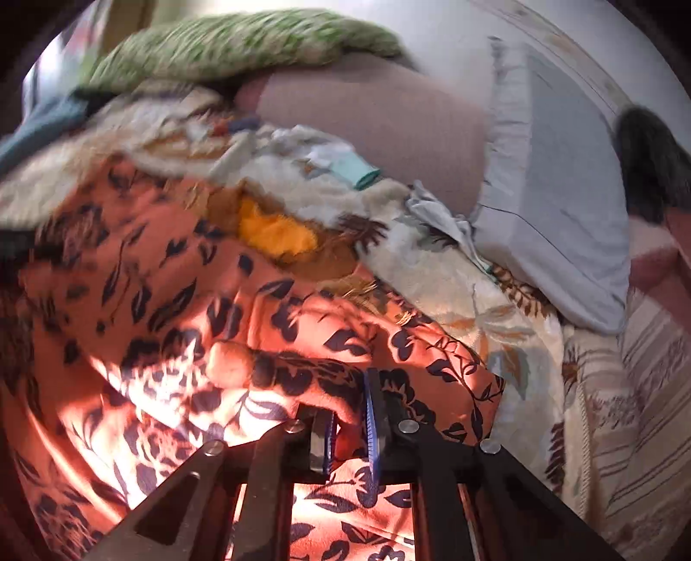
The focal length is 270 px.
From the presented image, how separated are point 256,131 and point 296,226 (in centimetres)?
24.7

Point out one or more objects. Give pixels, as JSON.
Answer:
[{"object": "orange garment", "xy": [173, 281]}]

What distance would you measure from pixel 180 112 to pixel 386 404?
0.511m

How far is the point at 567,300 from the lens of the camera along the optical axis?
0.928ft

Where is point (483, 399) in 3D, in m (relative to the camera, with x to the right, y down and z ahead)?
(0.100, 0.072, 0.173)

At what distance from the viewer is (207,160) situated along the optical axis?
24.4 centimetres

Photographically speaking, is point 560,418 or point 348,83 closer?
point 560,418

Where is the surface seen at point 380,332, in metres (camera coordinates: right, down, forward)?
(0.020, 0.019, 0.177)

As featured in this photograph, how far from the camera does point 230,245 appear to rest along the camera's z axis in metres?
0.154

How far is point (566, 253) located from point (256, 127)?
0.478 m

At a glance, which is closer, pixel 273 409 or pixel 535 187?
pixel 273 409

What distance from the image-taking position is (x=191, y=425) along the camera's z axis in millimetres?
112

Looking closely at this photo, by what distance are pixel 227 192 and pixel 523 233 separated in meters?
0.312

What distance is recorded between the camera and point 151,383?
0.352 ft

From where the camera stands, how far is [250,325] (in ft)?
0.437

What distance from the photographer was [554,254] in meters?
0.256

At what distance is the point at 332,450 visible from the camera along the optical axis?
0.250 feet

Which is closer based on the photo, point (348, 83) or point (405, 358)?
point (405, 358)
